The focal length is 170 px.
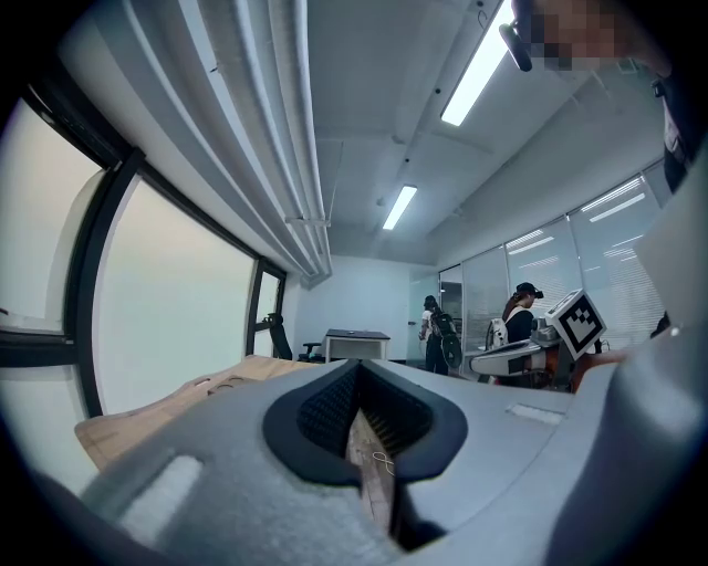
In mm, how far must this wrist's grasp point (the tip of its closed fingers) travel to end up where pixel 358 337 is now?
3091

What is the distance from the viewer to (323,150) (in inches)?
77.65

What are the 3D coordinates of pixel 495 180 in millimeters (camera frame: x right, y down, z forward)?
(2361, -1691, 2088)

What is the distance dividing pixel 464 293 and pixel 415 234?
203.1 cm

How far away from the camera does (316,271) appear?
371.2 cm

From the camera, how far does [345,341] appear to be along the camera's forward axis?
367.2cm

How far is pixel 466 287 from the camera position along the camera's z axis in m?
3.066

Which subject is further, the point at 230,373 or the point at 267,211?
the point at 267,211

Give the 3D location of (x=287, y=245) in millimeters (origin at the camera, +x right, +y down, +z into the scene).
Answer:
(-890, -451, 2071)

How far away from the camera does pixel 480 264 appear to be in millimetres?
2687

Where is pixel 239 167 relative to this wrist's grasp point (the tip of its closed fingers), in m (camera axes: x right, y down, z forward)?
(-0.750, -0.779, 0.714)

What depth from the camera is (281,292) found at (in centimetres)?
277.0

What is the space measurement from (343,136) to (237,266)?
201.6 cm

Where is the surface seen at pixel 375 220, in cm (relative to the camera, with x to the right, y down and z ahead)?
(47.1, -140.1, 376.3)

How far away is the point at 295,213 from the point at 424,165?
2.099 m

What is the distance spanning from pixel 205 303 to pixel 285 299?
1.695 m

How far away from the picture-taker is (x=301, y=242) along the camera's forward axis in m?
2.000

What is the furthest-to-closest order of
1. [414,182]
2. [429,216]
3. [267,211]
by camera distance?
[429,216] → [414,182] → [267,211]

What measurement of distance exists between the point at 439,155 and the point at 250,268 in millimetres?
2956

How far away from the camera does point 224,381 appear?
65.0cm

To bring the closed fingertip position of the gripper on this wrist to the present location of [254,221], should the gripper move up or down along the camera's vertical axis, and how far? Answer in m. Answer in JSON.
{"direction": "up", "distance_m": 0.539}

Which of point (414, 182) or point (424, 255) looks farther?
point (424, 255)

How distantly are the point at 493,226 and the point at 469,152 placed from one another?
4.245 feet

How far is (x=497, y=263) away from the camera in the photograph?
2303mm

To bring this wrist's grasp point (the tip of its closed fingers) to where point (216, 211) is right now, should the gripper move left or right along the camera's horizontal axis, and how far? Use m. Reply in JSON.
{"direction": "left", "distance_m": 0.974}

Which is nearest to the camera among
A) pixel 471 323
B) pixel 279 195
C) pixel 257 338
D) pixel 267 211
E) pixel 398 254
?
pixel 279 195

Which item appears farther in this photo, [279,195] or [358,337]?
[358,337]
